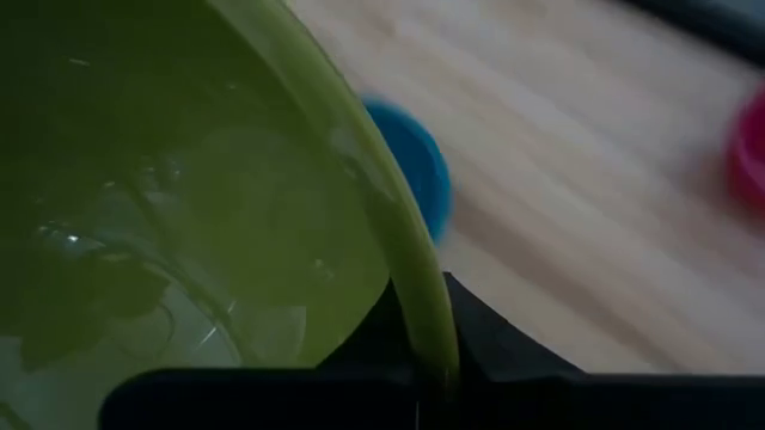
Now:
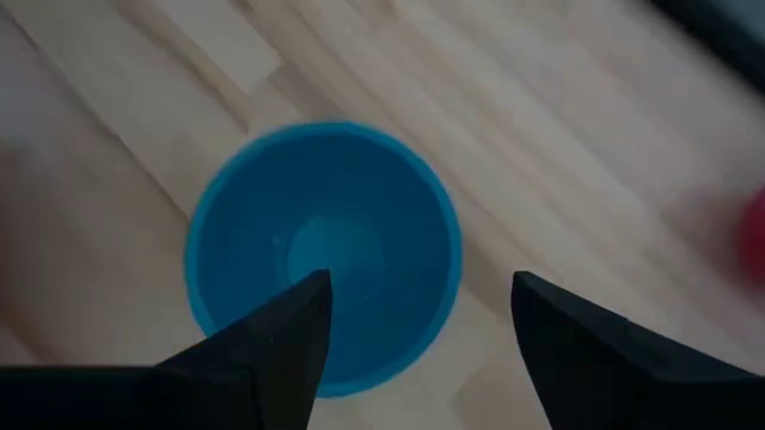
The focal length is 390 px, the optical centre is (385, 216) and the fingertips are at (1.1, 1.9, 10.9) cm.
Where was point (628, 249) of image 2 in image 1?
[630, 202]
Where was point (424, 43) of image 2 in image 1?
[419, 51]
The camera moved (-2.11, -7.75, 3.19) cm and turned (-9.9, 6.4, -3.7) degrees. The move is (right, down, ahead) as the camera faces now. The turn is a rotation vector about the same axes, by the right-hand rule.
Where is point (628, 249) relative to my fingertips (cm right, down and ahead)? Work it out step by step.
Same point in image 1: (630, 202)
Lens distortion: small
Corrected for the turn = (630, 202) rotated by (9.9, -6.4, 3.7) degrees = (579, 150)
Shift in y = 150 - 249 = -99 px
Pixels from centre = 150 - 216 = -66 px
Depth = (focal length * move down - pixels from centre * move ahead) / shift = (390 * (-7.75) - (-66) * 3.19) / (-99) = (-3022.5 - (-210.54)) / (-99) = -2811.96 / (-99) = 28.4 cm
Right of the camera: about 17.9 cm
Down from the camera: about 2.4 cm
From the fingertips = (right, down, depth) - fingertips = (17.9, 2.4, 28.4) - (1.1, 1.9, 10.9) = (16.8, 0.5, 17.5) cm
If I closed now, would that point be between the fingertips? no
